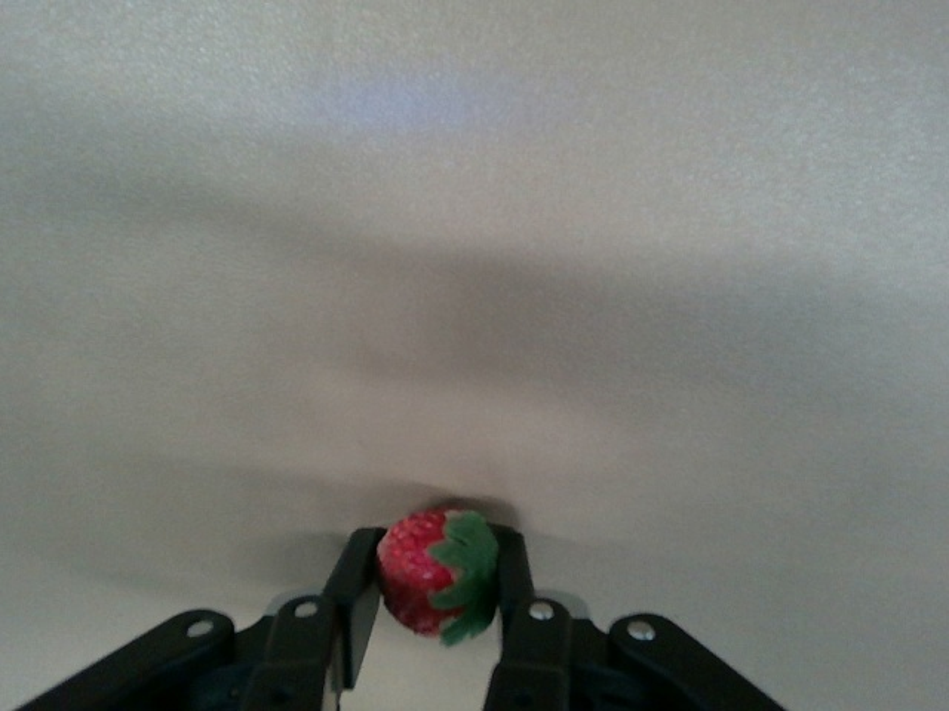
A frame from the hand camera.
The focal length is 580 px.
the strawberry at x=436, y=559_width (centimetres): 3
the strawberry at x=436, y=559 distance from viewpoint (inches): 5
